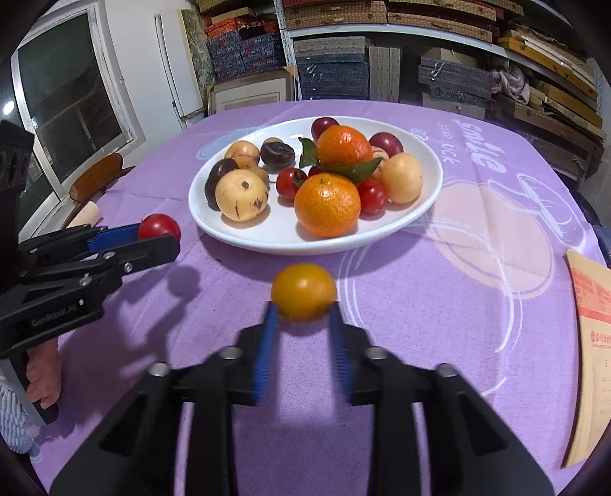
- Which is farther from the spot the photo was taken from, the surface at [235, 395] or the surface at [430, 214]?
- the surface at [430, 214]
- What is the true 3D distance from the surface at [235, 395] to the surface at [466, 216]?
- 232 mm
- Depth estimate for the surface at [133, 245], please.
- 115 mm
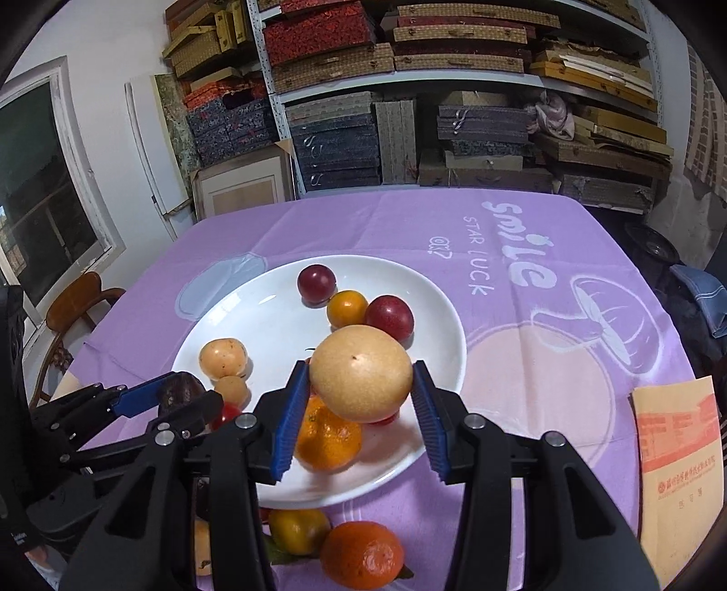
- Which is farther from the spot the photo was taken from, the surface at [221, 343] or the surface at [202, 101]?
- the surface at [202, 101]
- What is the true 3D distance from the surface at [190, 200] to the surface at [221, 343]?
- 1537 mm
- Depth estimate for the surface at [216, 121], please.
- 1150 mm
